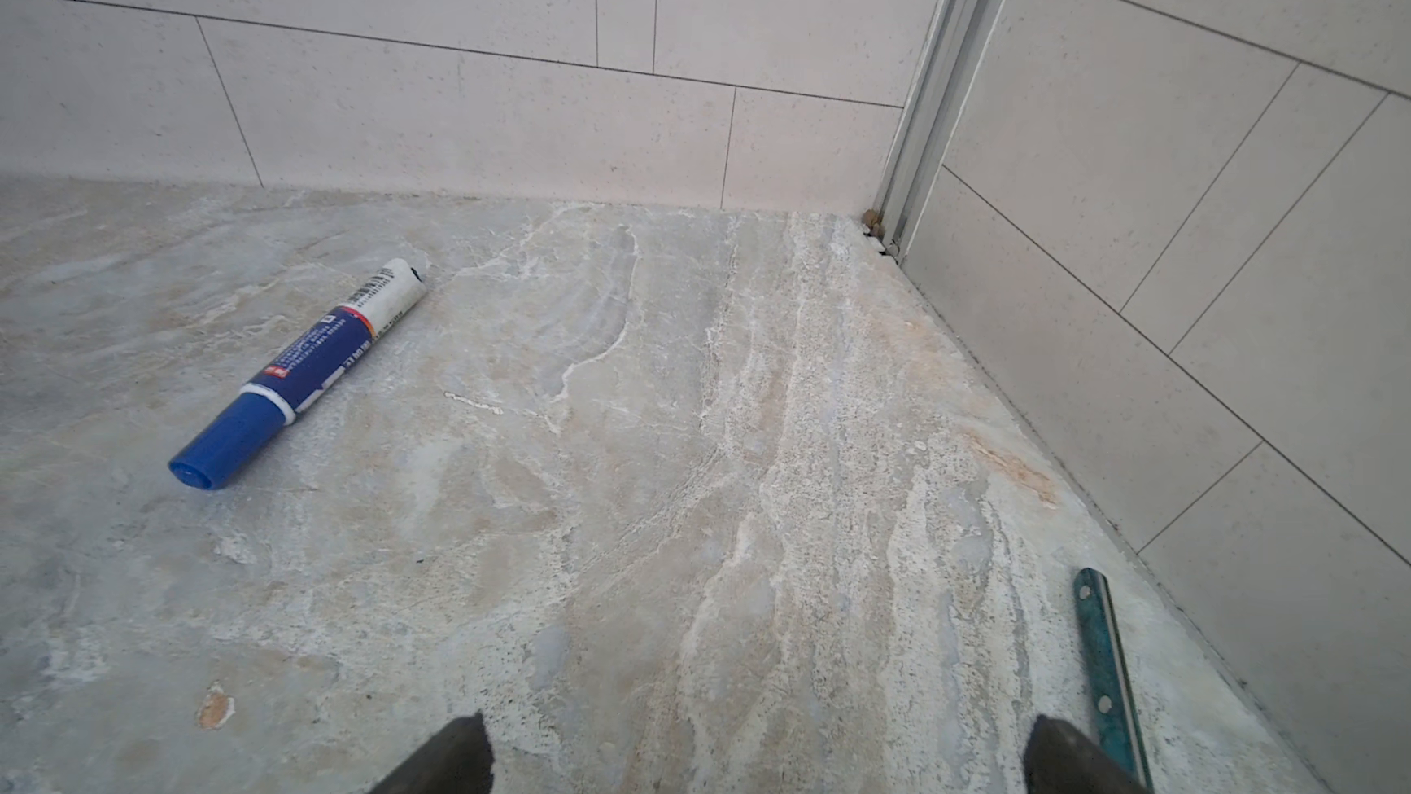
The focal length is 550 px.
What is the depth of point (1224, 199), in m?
0.261
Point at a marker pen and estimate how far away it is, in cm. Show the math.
Location: (296, 372)
Opposite edges: (185, 484), (411, 267)
Apparent size = √((411 - 185)² + (484 - 267)²) = 313 px
Real size ≈ 12.7 cm
Distance = focal length · real size / apparent size = 550 · 12.7 / 313 = 22.3 cm
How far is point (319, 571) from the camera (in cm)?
18.4
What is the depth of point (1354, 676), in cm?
22.6
